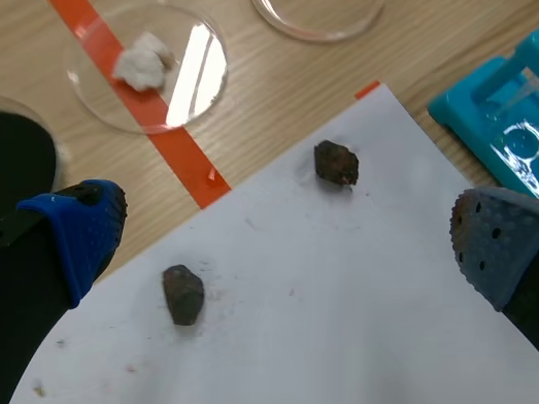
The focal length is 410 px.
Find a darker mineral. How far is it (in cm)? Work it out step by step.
Pixel: (182, 287)
Edges: (178, 265), (191, 324)
Size in pixels = √((191 − 178)² + (324 − 265)²) = 60 px
Actual size ≈ 2.9 cm
Depth = focal length × actual size ÷ size in pixels = 410 × 2.9 ÷ 60 = 19.8 cm
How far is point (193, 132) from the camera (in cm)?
23.3
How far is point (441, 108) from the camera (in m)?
0.239
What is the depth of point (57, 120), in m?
0.229
